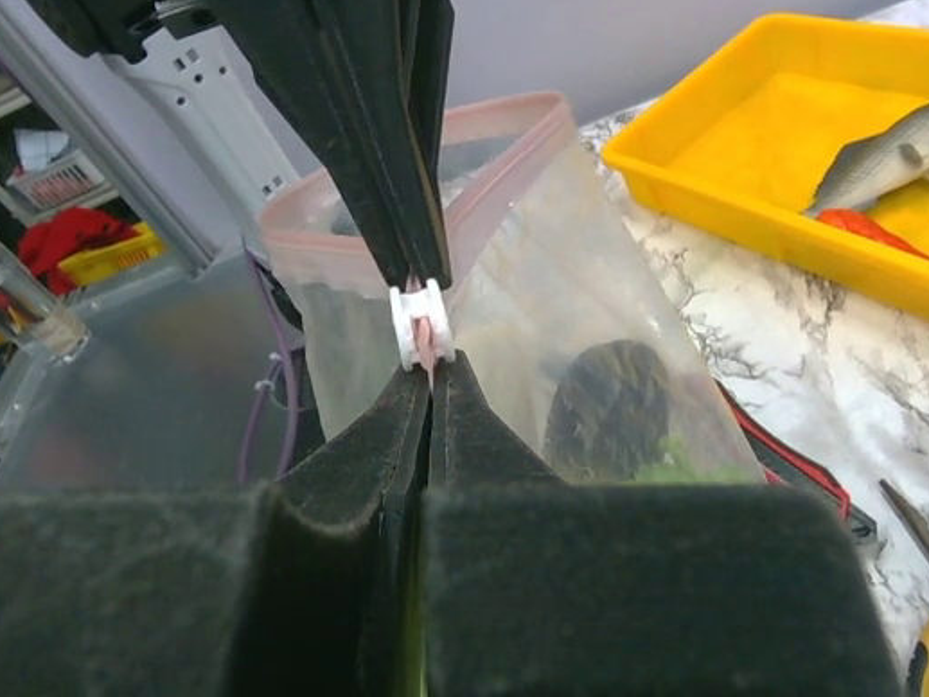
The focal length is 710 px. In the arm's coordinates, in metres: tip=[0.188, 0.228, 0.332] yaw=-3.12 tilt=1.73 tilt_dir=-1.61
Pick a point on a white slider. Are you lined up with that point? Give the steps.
White slider: at (414, 306)
Going straight down, the gripper lands at: (439, 362)
Error right in the picture ~ 0.001 m
Error up in the picture ~ 0.001 m
Picture right, in the arm's axes = (cos(yaw), sin(yaw)) = (cos(-3.12), sin(-3.12)) = (-1.000, -0.022)
Picture up, in the arm's axes = (-sin(yaw), cos(yaw)) = (0.022, -1.000)
Move = error right * picture right + error up * picture up = 0.001 * (-1.000, -0.022) + 0.001 * (0.022, -1.000) = (-0.001, -0.001) m
Target = tip + move = (0.188, 0.228) + (-0.001, -0.001) = (0.187, 0.227) m
Distance to move = sqrt((-0.001)**2 + (-0.001)**2) = 0.001 m
Lined up (within 0.02 m)? 0.001 < 0.02, so yes
